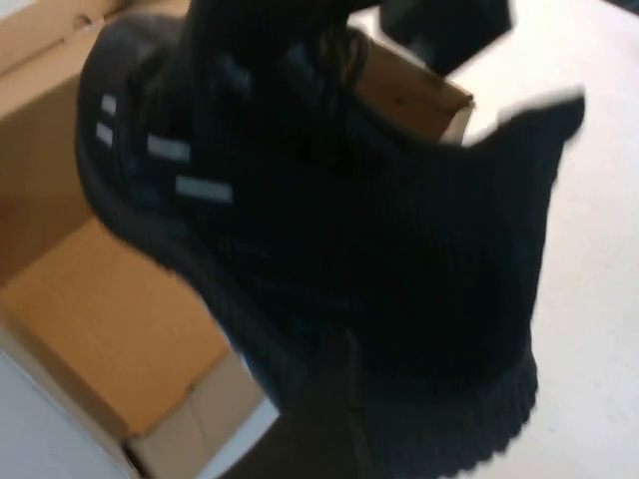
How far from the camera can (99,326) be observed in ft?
1.446

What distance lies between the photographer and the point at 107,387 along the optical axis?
1.363 feet

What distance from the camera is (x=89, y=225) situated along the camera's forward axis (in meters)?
0.491

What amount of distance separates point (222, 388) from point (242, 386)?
0.034 metres

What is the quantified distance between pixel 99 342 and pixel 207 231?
26.6 centimetres

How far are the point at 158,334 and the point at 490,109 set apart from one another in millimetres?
391

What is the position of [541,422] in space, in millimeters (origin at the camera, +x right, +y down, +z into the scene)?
(157, 118, 425)

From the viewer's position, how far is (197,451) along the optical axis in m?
0.369

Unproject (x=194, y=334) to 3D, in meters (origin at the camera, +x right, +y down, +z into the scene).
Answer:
(-0.089, 0.060, 0.443)

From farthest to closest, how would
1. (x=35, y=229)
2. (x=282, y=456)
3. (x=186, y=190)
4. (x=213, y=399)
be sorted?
(x=35, y=229) → (x=213, y=399) → (x=186, y=190) → (x=282, y=456)

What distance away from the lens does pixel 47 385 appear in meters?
0.324

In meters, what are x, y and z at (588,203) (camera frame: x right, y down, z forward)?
(0.242, -0.044, 0.543)

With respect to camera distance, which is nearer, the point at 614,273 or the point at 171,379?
the point at 171,379

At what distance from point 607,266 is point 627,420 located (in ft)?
0.434

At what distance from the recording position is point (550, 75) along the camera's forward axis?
644mm

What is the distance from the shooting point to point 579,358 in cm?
45.4

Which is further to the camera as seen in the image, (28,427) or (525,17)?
(525,17)

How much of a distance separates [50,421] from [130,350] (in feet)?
0.219

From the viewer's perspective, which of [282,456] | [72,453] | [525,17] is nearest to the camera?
[282,456]

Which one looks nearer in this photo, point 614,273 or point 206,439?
point 206,439

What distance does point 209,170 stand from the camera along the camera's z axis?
208mm

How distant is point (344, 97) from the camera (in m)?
0.205
